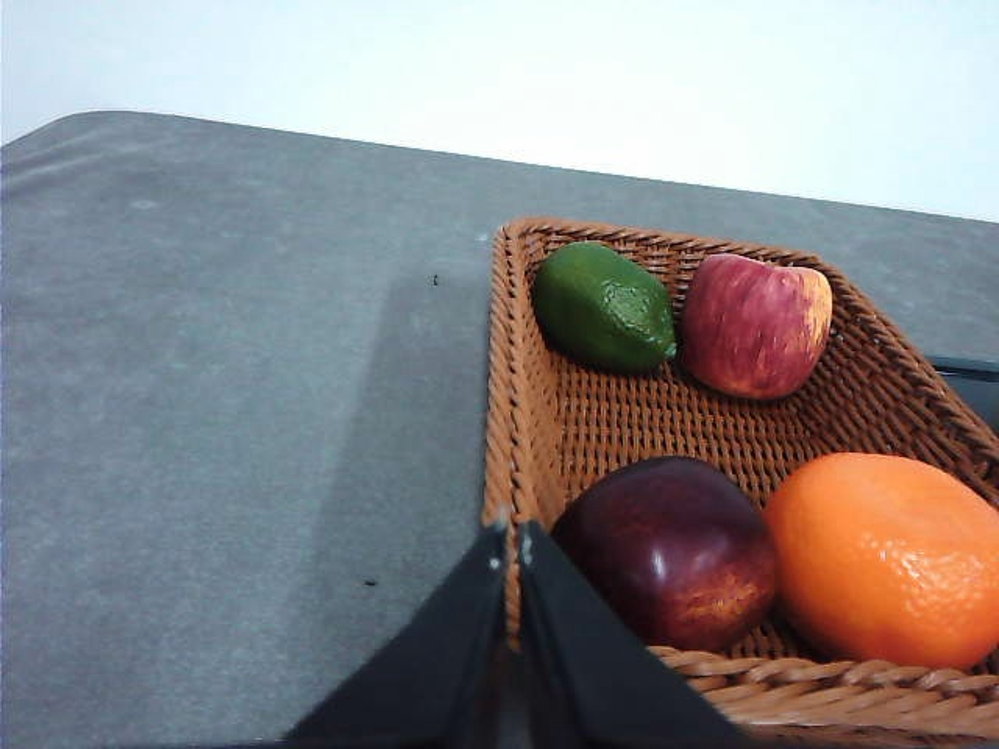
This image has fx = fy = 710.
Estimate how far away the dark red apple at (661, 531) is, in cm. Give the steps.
True size: about 5.9 cm
Endpoints: (611, 473), (747, 631)
Apparent size = sqrt((747 - 611)^2 + (631 - 473)^2) = 208 px
Depth = focal length * true size / apparent size = 710 * 5.9 / 208 = 20.1 cm
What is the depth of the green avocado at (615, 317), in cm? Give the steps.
True size: about 8.3 cm
Endpoints: (536, 272), (674, 352)
Apparent size = sqrt((674 - 536)^2 + (352 - 272)^2) = 160 px
Depth = focal length * true size / apparent size = 710 * 8.3 / 160 = 36.8 cm
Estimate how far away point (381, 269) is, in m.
0.471
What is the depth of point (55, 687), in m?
0.208
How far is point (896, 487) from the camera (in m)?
0.229
